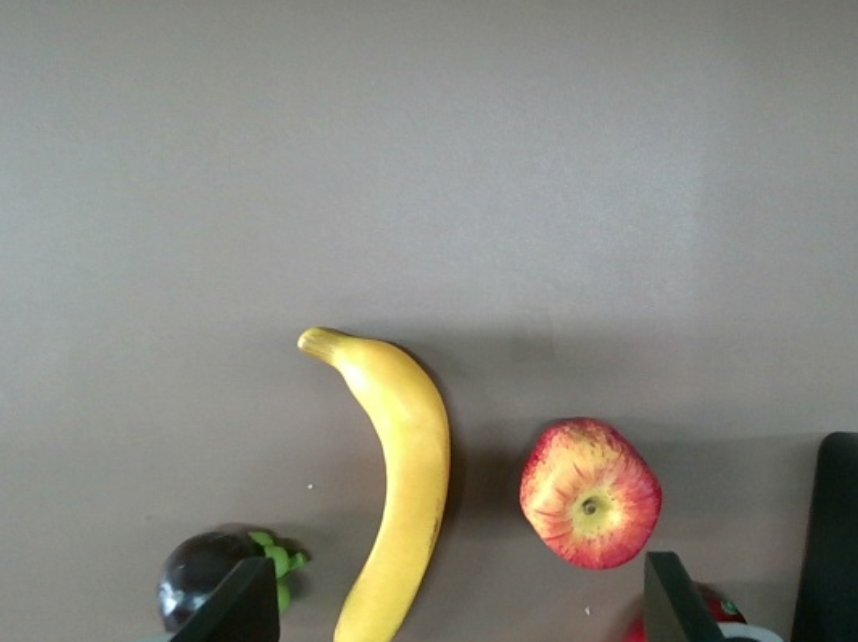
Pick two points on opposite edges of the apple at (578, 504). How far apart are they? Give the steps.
True size ~ 6.4 cm
Endpoints: (542, 541), (635, 448)
Size in the image = sqrt((635 - 542)**2 + (541 - 448)**2) = 132 px
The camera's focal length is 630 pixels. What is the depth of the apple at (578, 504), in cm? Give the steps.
Distance from the camera = focal length * true size / size in the image = 630 * 6.4 / 132 = 30.5 cm
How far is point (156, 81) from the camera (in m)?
0.341
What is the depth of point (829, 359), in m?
0.353
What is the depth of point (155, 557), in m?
0.370
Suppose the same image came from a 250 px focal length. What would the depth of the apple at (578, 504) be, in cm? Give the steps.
Distance from the camera = focal length * true size / size in the image = 250 * 6.4 / 132 = 12.1 cm
